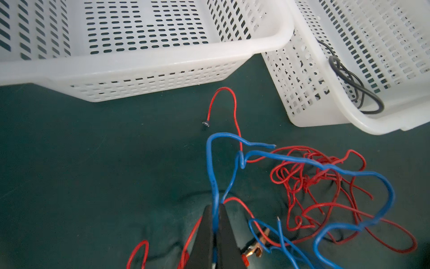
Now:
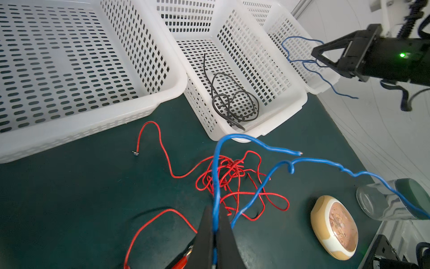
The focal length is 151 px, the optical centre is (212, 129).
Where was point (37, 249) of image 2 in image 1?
[109, 192]
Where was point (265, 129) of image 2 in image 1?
[410, 120]
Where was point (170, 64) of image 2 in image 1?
[269, 5]
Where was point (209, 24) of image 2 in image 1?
out of view
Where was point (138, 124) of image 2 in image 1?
[211, 89]
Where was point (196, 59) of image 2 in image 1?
hidden
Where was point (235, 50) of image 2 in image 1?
[340, 12]
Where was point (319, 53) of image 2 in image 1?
out of view
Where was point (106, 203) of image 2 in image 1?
[170, 167]
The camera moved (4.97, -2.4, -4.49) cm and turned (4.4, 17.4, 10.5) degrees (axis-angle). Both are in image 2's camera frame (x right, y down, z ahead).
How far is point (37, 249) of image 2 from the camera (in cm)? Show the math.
In image 1: (109, 192)
Lens distortion: small, but non-square pixels can throw off triangulation
Estimated depth ≈ 16.5 cm
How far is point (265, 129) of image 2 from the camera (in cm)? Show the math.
In image 1: (410, 120)
Lens distortion: small
With the camera's turn undone = (410, 120) rotated by (-4.4, -17.4, -10.5) degrees = (316, 109)
Disparity in x = 316 − 265 = 51 px
Pixels from centre = 316 − 212 = 104 px
Depth = (focal length × move right − pixels from centre × move ahead) ÷ disparity = (151 × 4.97 − 104 × (-4.49)) ÷ 51 = (750.47 − (-466.96)) ÷ 51 = 1217.43 ÷ 51 = 23.9 cm
